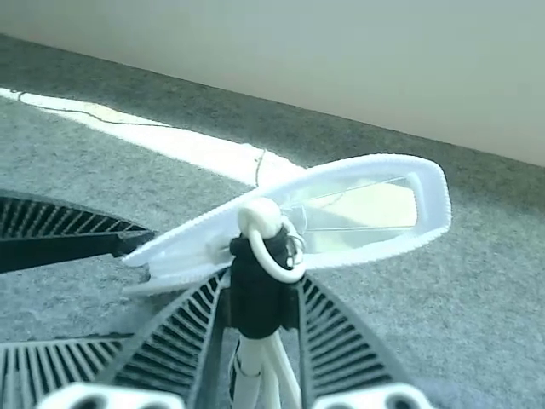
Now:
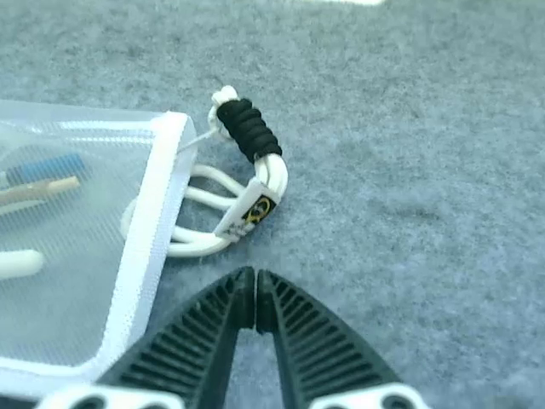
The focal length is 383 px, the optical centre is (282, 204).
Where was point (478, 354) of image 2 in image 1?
out of view
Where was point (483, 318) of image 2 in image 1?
out of view
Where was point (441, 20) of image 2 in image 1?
[473, 259]
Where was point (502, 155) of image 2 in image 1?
[505, 377]
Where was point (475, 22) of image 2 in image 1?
[499, 266]
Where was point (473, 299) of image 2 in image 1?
out of view
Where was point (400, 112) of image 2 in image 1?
[433, 323]
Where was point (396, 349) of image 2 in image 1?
out of view
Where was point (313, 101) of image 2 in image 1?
[372, 298]
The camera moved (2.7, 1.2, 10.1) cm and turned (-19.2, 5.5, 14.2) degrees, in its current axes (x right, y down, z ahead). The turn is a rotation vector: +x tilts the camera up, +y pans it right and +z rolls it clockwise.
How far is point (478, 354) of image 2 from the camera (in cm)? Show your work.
In image 1: out of view, so can't triangulate
Depth by eye ≈ 15.6 cm
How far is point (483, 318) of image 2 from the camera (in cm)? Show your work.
In image 1: out of view, so can't triangulate
Depth by eye ≈ 16.2 cm
